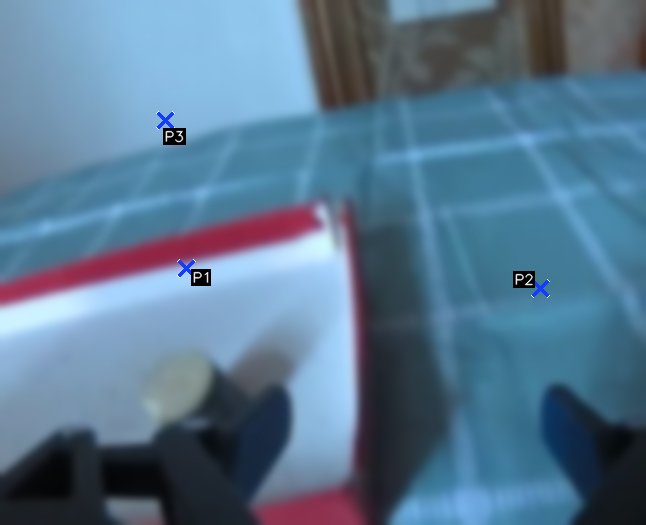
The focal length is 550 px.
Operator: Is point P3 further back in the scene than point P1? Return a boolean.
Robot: True
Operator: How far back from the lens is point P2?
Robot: 25.6 cm.
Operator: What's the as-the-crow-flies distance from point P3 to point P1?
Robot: 60.5 cm.
